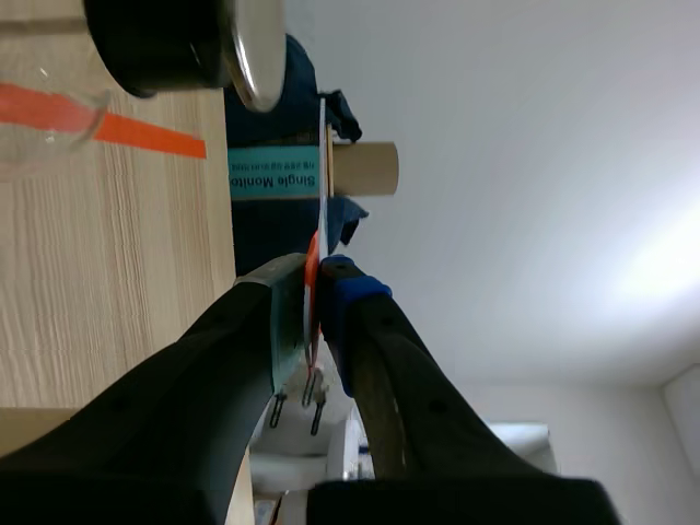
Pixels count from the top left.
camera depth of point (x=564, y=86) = 96.0 centimetres
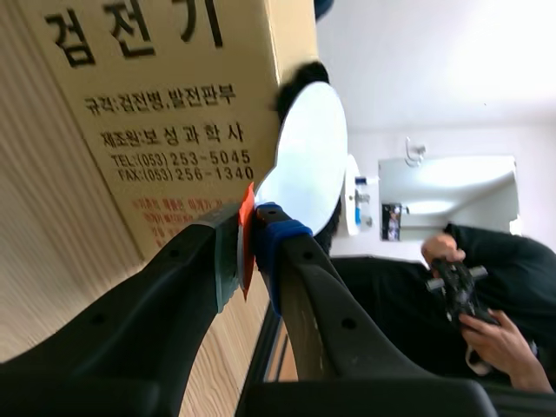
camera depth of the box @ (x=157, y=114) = 14.7 centimetres
